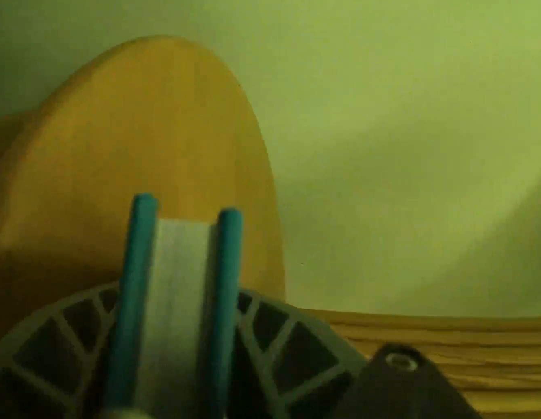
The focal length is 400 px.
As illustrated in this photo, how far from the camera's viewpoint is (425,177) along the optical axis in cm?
61.2

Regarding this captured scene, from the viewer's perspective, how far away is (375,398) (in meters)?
0.077

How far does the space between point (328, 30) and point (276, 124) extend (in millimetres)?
154

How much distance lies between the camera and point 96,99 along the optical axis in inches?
5.91

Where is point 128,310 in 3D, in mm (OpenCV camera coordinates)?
(-29, 22, 81)

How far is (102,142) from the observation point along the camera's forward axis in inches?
6.04

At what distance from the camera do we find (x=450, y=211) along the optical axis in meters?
0.668

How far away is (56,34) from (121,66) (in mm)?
413

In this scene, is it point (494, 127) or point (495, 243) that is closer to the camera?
point (494, 127)

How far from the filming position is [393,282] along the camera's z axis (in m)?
0.872

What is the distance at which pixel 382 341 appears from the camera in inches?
11.33

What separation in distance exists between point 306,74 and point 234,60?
3.57 inches

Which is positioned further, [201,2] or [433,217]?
[433,217]

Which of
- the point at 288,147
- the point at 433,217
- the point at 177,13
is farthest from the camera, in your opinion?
the point at 433,217

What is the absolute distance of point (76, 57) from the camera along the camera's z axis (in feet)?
1.636

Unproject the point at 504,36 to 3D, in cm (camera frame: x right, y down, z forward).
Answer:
(25.9, -18.2, 42.5)

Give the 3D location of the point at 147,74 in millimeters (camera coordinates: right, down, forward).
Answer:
(-61, -70, 192)

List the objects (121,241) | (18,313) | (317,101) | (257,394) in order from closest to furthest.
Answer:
(257,394), (18,313), (121,241), (317,101)

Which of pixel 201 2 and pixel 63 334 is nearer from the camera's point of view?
pixel 63 334

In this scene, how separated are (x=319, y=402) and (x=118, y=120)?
0.137 m

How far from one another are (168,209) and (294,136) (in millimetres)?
388

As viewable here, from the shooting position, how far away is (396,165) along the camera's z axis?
60.1cm

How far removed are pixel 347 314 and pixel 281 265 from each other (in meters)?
0.193
